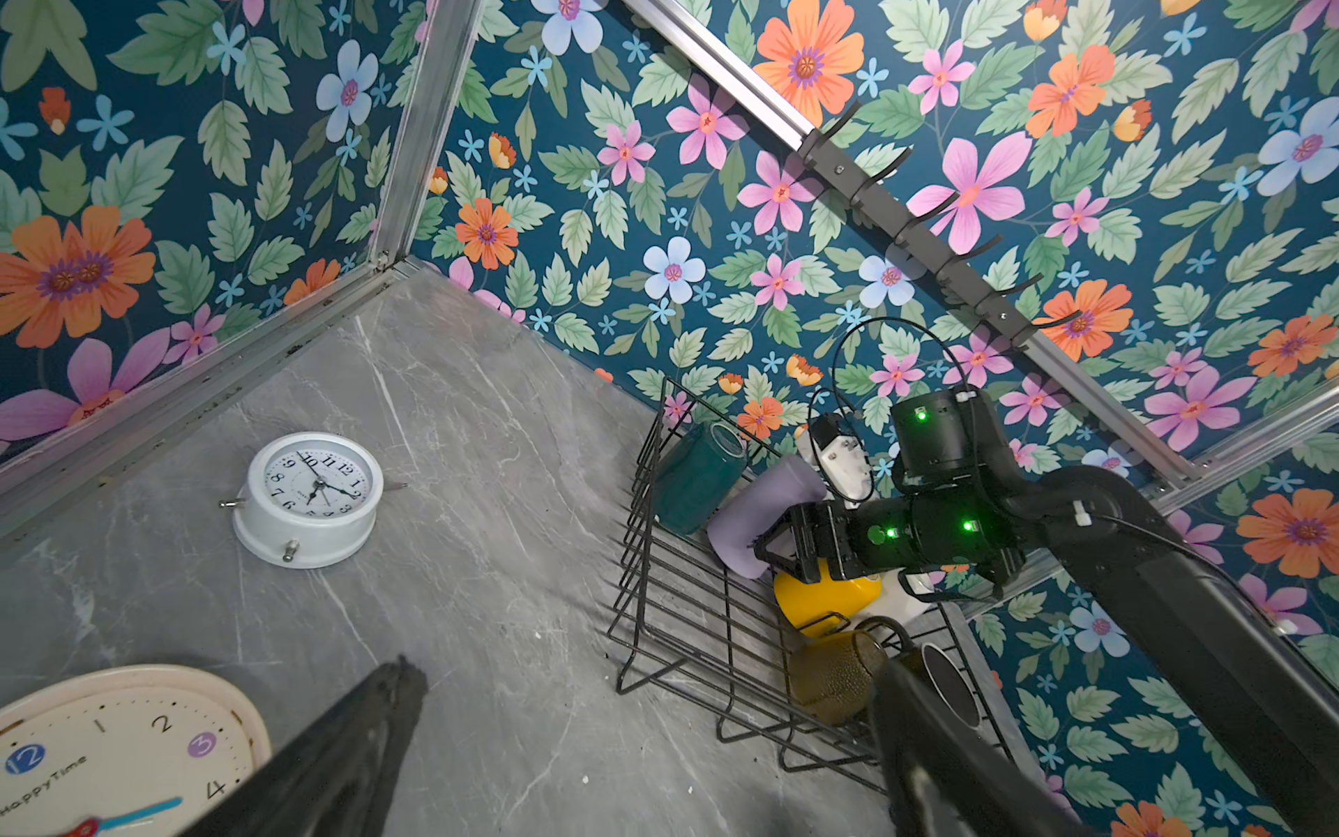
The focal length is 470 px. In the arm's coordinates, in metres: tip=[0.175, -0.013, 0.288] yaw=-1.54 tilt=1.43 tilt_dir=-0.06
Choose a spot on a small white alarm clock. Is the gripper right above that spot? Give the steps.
Small white alarm clock: at (312, 501)
Spot straight below the gripper: below the picture
Error right in the picture ≈ -0.116 m
Error up in the picture ≈ 0.190 m
Picture right, in the arm's axes = (cos(yaw), sin(yaw)) = (cos(-1.54), sin(-1.54)) = (0.031, -1.000)
Picture up, in the arm's axes = (-sin(yaw), cos(yaw)) = (1.000, 0.031)
Move = error right × picture right + error up × picture up = -0.116 × (0.031, -1.000) + 0.190 × (1.000, 0.031) = (0.186, 0.122) m
Target = tip + move = (0.175, -0.013) + (0.186, 0.122) = (0.361, 0.109) m
Length of the move = √(0.186² + 0.122²) = 0.222 m
Lined up (within 0.02 m)? 0.222 ≥ 0.02, so no
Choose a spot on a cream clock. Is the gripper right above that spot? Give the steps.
Cream clock: at (123, 747)
Spot straight below the gripper: below the picture
Error right in the picture ≈ -0.123 m
Error up in the picture ≈ 0.048 m
Picture right, in the arm's axes = (cos(yaw), sin(yaw)) = (cos(-1.54), sin(-1.54)) = (0.031, -1.000)
Picture up, in the arm's axes = (-sin(yaw), cos(yaw)) = (1.000, 0.031)
Move = error right × picture right + error up × picture up = -0.123 × (0.031, -1.000) + 0.048 × (1.000, 0.031) = (0.044, 0.124) m
Target = tip + move = (0.175, -0.013) + (0.044, 0.124) = (0.219, 0.111) m
Length of the move = √(0.044² + 0.124²) = 0.132 m
Lined up (within 0.02 m)? 0.132 ≥ 0.02, so no
